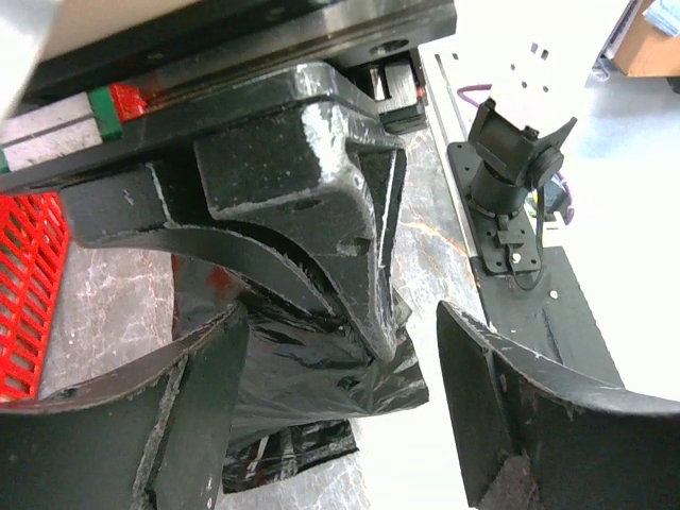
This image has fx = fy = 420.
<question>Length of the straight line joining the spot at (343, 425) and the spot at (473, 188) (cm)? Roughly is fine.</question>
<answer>Roughly 30 cm.</answer>
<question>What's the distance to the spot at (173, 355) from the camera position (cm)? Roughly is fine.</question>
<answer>Roughly 9 cm.</answer>
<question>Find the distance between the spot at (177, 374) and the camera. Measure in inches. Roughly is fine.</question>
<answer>Roughly 3 in.</answer>
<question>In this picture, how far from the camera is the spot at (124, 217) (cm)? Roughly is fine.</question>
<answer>Roughly 7 cm.</answer>
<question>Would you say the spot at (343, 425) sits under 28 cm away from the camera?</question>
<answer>Nope.</answer>
